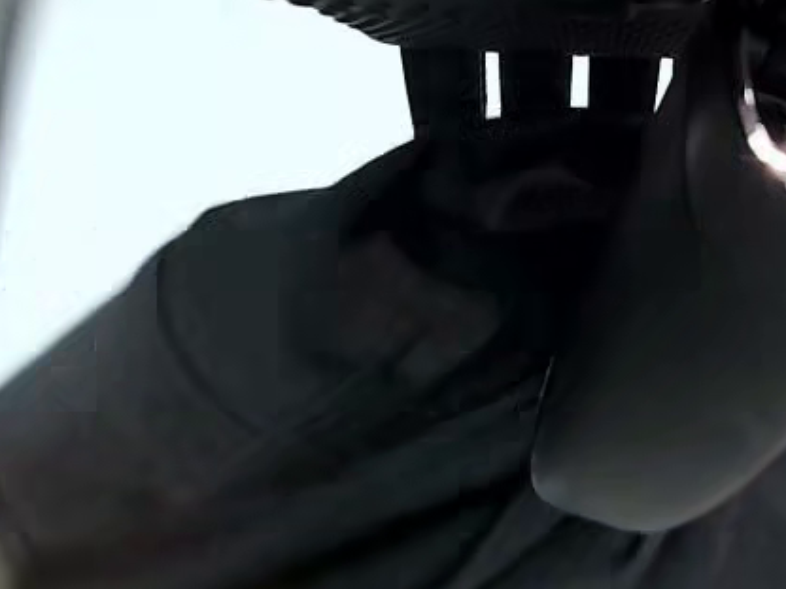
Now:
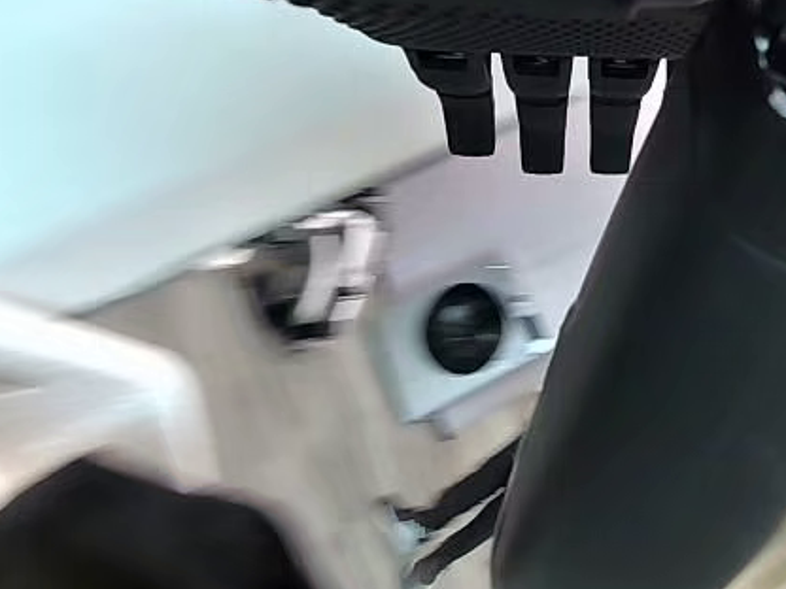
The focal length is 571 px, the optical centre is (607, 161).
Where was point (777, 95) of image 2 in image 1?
moved
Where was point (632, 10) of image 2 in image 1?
on the gripper
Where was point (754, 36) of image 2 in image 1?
on the gripper
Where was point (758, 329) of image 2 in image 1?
on the gripper
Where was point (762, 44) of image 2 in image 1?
on the gripper
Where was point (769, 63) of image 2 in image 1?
on the gripper
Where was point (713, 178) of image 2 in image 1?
on the gripper
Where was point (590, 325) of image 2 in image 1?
on the gripper
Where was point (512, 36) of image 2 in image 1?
on the gripper
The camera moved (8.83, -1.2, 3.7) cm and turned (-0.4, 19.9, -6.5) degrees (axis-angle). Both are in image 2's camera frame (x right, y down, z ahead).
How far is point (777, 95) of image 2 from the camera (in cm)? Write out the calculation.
Match in image 1: it moved, so can't triangulate
Depth ~ 6.8 cm
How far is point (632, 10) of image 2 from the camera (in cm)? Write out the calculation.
Match in image 1: it moves with the camera, so can't triangulate
Depth ~ 7.5 cm
